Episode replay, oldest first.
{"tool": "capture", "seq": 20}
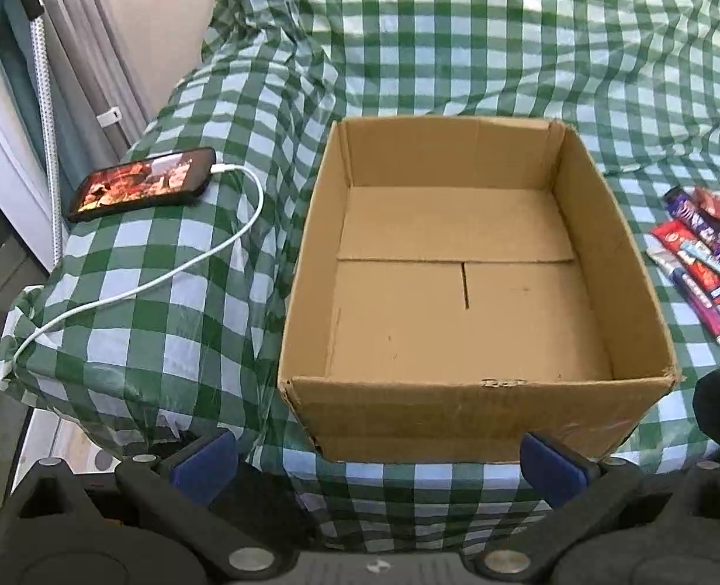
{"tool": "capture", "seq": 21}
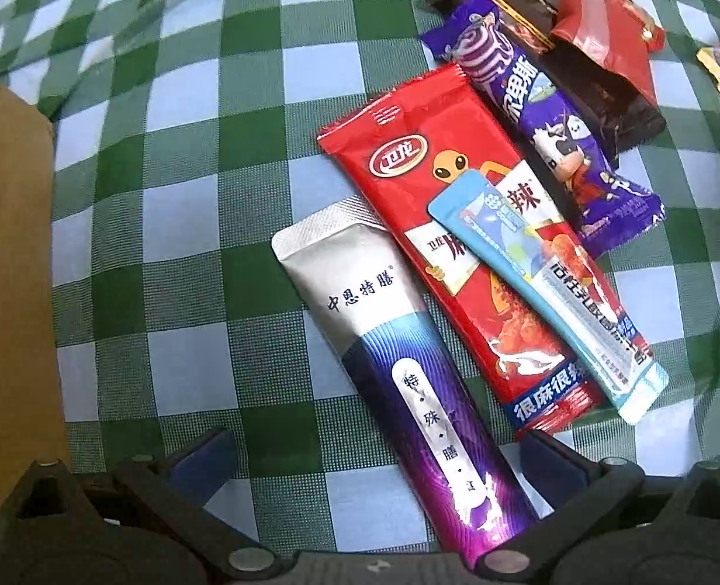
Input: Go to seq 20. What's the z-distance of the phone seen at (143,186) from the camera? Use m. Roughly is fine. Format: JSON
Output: {"value_m": 0.37}
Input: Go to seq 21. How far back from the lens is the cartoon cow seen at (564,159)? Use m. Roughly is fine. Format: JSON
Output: {"value_m": 0.14}
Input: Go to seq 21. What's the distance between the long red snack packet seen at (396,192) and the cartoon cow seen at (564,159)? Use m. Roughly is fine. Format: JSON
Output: {"value_m": 0.06}
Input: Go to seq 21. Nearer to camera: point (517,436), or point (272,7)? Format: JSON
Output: {"value": "point (517,436)"}
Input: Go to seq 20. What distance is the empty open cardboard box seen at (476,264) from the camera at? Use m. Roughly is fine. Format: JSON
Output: {"value_m": 0.45}
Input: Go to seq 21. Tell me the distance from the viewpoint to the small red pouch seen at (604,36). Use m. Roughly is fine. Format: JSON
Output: {"value_m": 0.14}
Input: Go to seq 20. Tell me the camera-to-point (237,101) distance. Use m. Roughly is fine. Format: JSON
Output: {"value_m": 0.51}
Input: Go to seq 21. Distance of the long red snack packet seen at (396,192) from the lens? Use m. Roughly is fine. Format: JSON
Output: {"value_m": 0.15}
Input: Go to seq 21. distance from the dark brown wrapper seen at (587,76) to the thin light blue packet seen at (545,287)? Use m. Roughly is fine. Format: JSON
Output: {"value_m": 0.10}
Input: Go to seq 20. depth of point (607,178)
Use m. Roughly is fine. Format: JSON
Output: {"value_m": 0.56}
